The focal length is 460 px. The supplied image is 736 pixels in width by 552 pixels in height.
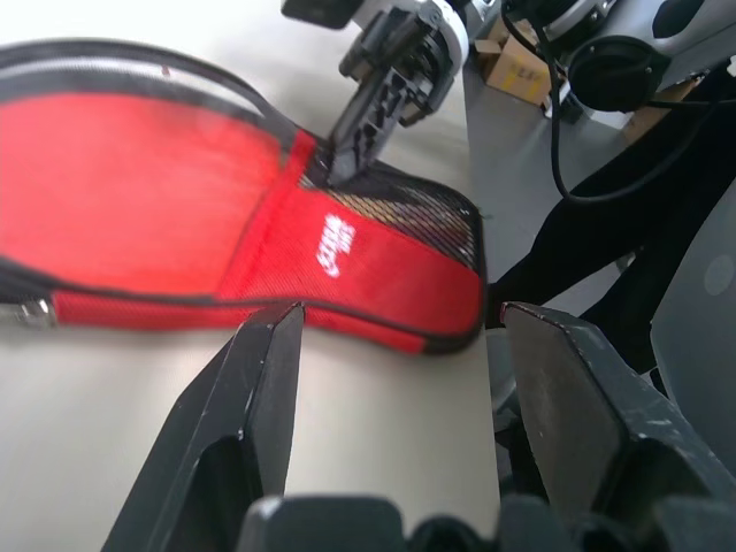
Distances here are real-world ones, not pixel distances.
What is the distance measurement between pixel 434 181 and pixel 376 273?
3.95 inches

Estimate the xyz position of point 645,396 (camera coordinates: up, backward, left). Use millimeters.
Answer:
(-18, -66, -41)

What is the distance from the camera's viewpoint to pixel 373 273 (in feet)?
0.71

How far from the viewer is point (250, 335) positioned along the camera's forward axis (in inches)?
3.05

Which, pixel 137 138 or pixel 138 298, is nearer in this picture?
pixel 138 298

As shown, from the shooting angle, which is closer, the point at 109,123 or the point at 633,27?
the point at 109,123

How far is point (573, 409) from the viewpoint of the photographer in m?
0.07

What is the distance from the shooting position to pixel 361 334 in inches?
7.72

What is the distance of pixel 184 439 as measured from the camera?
0.200 ft

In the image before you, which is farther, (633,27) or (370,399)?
(633,27)

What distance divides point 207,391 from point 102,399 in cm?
10.4

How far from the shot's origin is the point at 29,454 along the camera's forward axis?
0.432 feet

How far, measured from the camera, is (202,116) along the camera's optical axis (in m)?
0.25

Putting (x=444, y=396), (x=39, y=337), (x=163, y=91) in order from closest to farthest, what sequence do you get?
1. (x=39, y=337)
2. (x=444, y=396)
3. (x=163, y=91)

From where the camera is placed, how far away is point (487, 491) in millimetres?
172

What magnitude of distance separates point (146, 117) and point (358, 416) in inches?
7.22

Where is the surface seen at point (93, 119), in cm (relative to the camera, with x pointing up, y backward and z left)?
(7.5, -21.8, 13.1)

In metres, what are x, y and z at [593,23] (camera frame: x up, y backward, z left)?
(0.166, -0.298, -0.149)

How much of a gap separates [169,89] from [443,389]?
21.5 centimetres

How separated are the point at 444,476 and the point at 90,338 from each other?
0.14m

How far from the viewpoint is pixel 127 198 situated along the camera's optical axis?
7.73 inches

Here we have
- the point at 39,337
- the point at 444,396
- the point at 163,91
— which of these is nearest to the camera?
the point at 39,337

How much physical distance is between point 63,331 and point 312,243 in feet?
0.34
